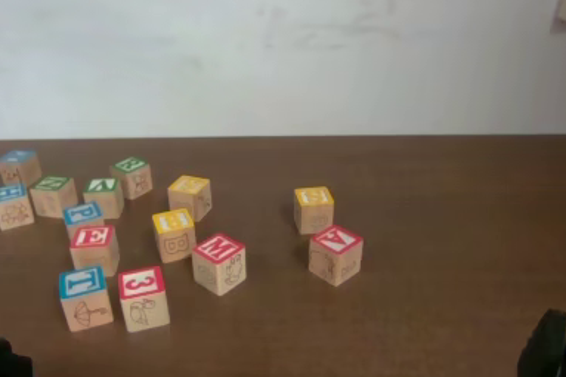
Which horizontal direction does the yellow block at (173, 219) take toward the pale block at (334, 244) in this image, right or left? Return JSON. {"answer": "right"}
Do you think the pale block at (334, 244) is too wide for the gripper fingers if they open to 5 centimeters? Return JSON. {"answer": false}
